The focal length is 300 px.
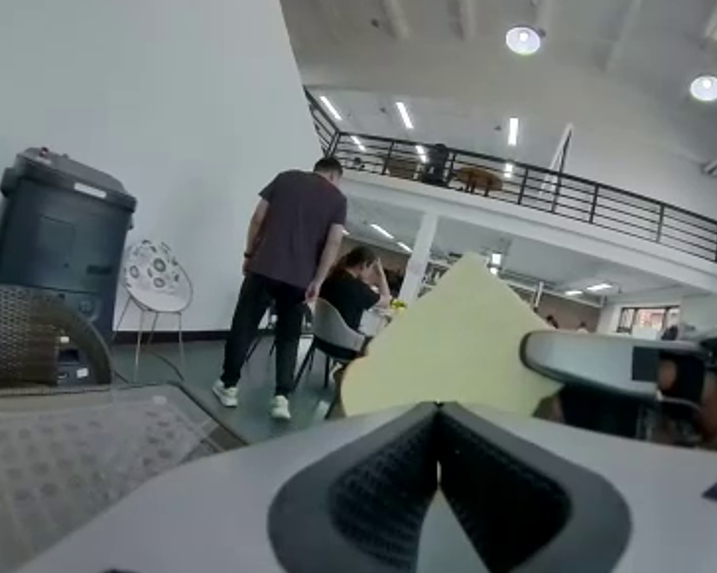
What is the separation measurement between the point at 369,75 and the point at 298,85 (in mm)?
4326

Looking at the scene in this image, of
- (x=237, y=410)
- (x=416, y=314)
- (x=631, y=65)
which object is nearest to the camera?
(x=416, y=314)

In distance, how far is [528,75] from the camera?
4233 millimetres

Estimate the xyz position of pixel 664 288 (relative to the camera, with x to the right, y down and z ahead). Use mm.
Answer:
(6116, 187, 4071)

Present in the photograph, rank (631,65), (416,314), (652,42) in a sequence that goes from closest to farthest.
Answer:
(416,314), (652,42), (631,65)

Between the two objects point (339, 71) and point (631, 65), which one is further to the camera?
point (339, 71)

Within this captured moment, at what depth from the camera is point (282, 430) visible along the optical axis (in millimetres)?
1792

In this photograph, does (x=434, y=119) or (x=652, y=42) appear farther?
(x=434, y=119)

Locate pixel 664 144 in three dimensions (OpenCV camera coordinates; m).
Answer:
(5.388, -2.529, 3.197)

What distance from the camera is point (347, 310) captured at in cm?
201.3

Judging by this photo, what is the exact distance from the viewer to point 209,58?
1736mm

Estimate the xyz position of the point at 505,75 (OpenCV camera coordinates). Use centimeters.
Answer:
(268.5, -412.1, 444.9)

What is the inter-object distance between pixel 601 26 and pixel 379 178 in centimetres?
485.3

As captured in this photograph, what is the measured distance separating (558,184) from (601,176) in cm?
102.6

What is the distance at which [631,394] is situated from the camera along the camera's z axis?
0.12 meters

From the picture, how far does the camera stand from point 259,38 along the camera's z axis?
6.431 ft

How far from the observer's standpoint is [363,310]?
2057 millimetres

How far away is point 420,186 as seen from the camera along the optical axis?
185.82 inches

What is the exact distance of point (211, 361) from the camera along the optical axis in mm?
2354

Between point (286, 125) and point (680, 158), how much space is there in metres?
6.63

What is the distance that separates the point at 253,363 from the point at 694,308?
22.553 ft

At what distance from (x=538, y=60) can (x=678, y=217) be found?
4.00 metres

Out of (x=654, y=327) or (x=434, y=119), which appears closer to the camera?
(x=654, y=327)
